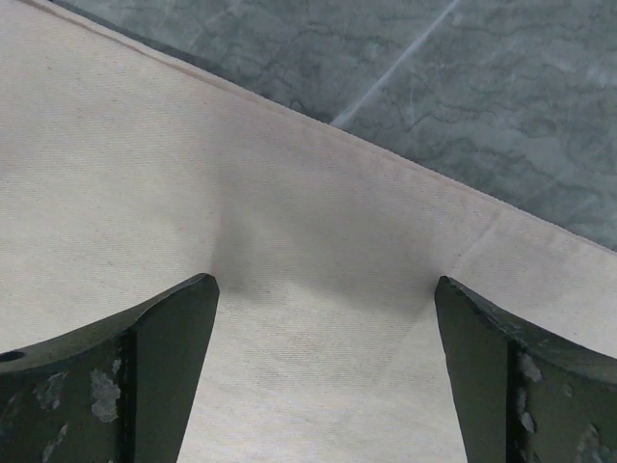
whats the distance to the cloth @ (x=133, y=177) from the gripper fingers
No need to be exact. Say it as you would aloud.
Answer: three inches
